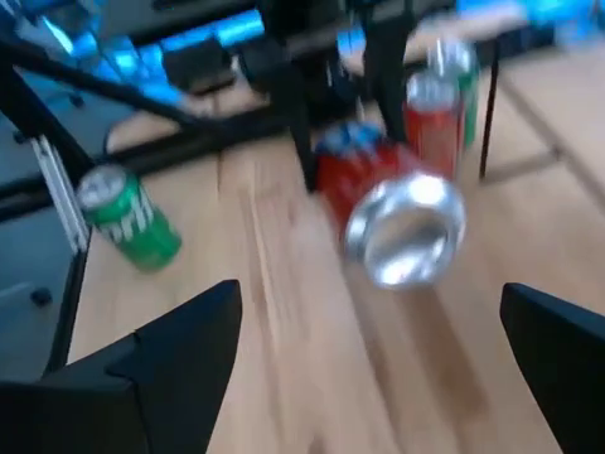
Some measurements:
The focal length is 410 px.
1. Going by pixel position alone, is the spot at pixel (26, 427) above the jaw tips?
no
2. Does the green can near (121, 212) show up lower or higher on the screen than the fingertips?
higher
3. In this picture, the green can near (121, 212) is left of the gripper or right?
left
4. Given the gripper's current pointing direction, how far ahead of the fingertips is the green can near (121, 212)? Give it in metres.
0.300 m
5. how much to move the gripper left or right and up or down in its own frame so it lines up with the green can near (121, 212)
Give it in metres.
0.239 m to the left and 0.078 m down
